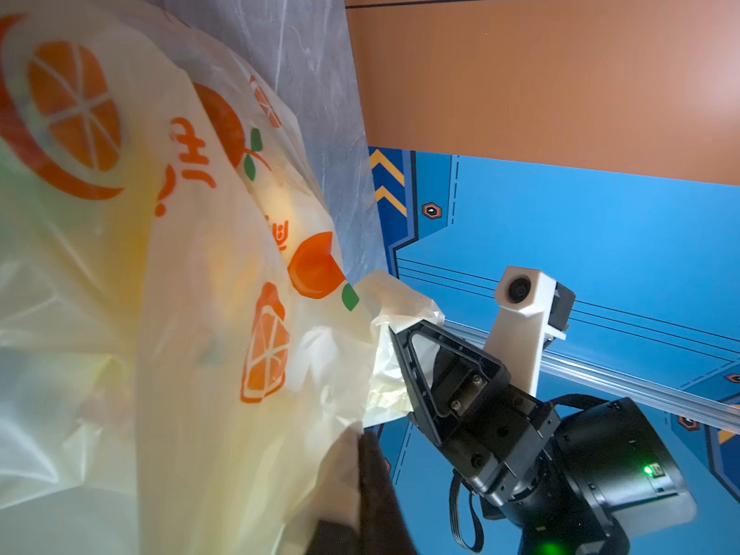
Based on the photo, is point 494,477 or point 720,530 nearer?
point 494,477

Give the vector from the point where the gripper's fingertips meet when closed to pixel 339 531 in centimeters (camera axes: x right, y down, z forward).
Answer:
(-0.3, -0.3, -3.3)

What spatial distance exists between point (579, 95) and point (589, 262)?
12.50 inches

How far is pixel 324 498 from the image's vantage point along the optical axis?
0.070m

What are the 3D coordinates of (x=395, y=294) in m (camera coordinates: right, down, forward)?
(0.017, 0.011, 0.210)

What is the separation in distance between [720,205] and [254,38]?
622 mm

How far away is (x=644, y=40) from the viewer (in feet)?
1.117

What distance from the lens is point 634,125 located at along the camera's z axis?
405 millimetres

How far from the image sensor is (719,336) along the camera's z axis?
2.045 feet

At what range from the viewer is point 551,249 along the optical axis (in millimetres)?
616

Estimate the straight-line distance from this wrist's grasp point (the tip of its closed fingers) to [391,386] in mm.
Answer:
117

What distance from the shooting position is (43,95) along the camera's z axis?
0.272ft

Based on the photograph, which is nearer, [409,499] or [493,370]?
[493,370]

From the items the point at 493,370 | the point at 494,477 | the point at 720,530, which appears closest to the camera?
the point at 494,477

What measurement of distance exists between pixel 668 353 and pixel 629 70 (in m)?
0.641

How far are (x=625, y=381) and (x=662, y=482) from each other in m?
0.805

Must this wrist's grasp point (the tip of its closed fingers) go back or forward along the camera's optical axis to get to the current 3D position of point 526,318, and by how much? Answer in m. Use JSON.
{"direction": "forward", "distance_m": 0.138}

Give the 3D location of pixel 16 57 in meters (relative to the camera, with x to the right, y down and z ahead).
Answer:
(-0.094, -0.055, 0.079)

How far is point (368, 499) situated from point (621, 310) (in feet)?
2.635

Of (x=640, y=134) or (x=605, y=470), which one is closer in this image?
(x=605, y=470)

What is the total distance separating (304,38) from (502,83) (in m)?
0.267

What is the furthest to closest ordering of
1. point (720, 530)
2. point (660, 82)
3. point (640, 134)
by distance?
1. point (720, 530)
2. point (640, 134)
3. point (660, 82)

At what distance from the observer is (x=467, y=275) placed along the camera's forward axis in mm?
781

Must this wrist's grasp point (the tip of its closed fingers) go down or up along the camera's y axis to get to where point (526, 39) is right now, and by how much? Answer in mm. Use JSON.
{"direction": "up", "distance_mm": 319}

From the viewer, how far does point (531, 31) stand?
14.49 inches

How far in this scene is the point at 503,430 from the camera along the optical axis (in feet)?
0.644

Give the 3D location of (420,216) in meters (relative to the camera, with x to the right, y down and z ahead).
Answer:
(0.109, -0.125, 0.684)
